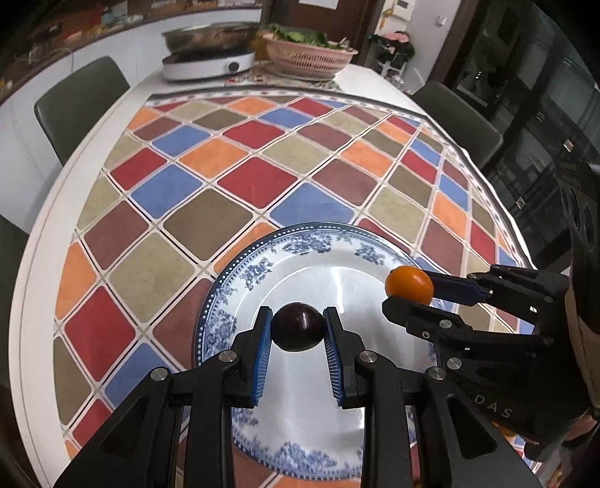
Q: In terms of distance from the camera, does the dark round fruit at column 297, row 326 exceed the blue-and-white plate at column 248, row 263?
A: no
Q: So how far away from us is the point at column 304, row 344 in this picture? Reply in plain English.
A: Somewhere near 10.5 cm.
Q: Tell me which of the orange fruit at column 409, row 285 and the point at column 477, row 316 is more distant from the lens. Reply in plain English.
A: The point at column 477, row 316, by depth.
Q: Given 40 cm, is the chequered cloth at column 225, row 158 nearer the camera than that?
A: yes
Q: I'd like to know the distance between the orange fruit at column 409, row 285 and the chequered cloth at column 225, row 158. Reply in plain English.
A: Close to 24.9 cm.
